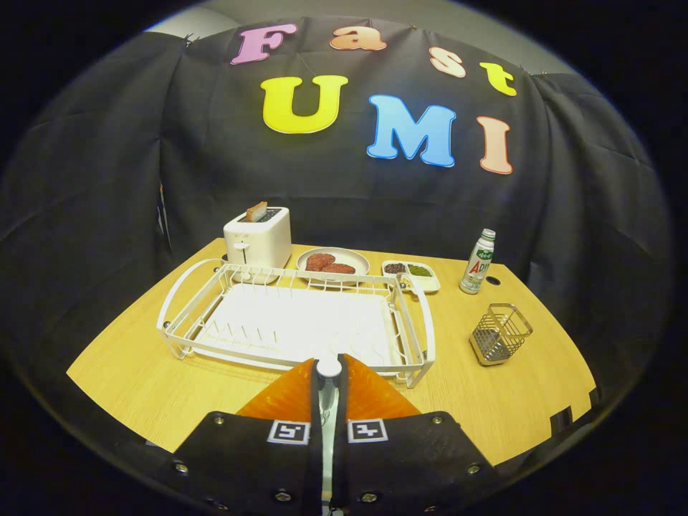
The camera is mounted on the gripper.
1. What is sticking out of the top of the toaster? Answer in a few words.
A slice of bread
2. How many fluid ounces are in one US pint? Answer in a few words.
16 fluid ounces
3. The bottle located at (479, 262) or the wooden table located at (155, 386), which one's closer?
the wooden table
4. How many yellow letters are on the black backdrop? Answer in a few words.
Two yellow letters
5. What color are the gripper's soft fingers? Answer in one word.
Orange
